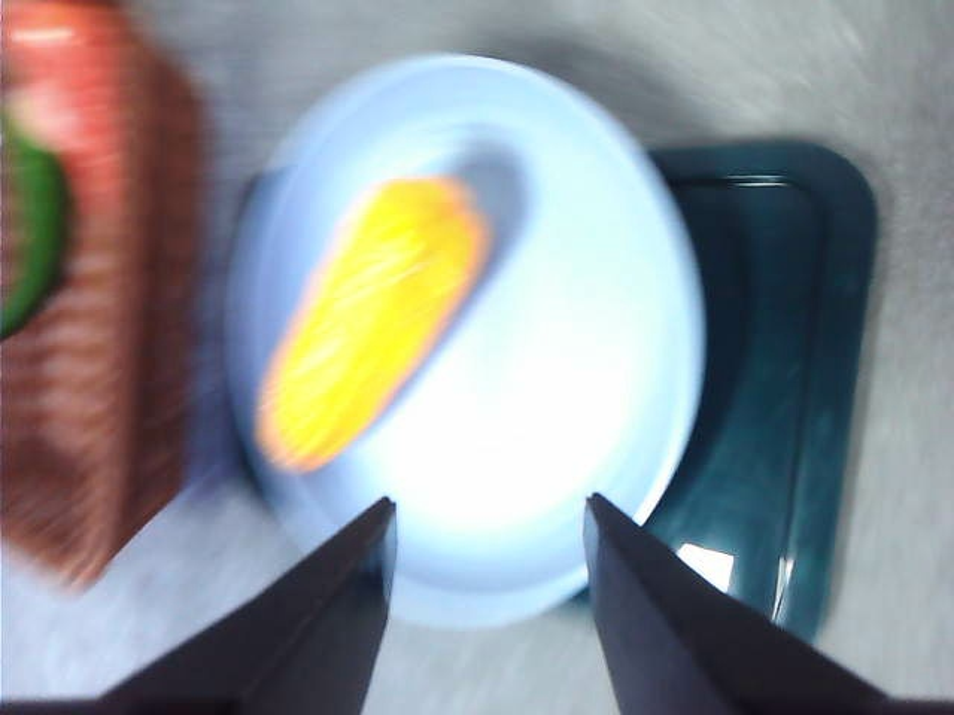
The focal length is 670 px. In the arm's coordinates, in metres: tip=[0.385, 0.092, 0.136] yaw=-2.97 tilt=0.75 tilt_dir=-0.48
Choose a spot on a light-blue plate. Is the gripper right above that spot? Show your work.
Light-blue plate: at (555, 398)
Where the gripper would land: (668, 476)
Offset right in the image: about -0.047 m
Offset up in the image: about 0.021 m
Image right, in the arm's axes = (cos(yaw), sin(yaw)) = (cos(-2.97), sin(-2.97)) = (-0.985, -0.171)
Image up, in the arm's axes = (-sin(yaw), cos(yaw)) = (0.171, -0.985)
Move = offset right * image right + offset up * image up = -0.047 * (-0.985, -0.171) + 0.021 * (0.171, -0.985) = (0.050, -0.013) m
New position = tip + move = (0.385, 0.092) + (0.050, -0.013) = (0.435, 0.079) m
Distance to move = sqrt(0.050^2 + (-0.013)^2) = 0.052 m
Lined up (within 0.02 m)? 0.052 >= 0.02, so no
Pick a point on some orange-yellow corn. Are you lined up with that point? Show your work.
Orange-yellow corn: at (379, 304)
Where the gripper would land: (668, 476)
Offset right in the image: about -0.088 m
Offset up in the image: about 0.051 m
Image right, in the arm's axes = (cos(yaw), sin(yaw)) = (cos(-2.97), sin(-2.97)) = (-0.985, -0.171)
Image up, in the arm's axes = (-sin(yaw), cos(yaw)) = (0.171, -0.985)
Move = offset right * image right + offset up * image up = -0.088 * (-0.985, -0.171) + 0.051 * (0.171, -0.985) = (0.095, -0.035) m
New position = tip + move = (0.385, 0.092) + (0.095, -0.035) = (0.480, 0.057) m
Distance to move = sqrt(0.095^2 + (-0.035)^2) = 0.101 m
Lined up (within 0.02 m)? 0.101 >= 0.02, so no
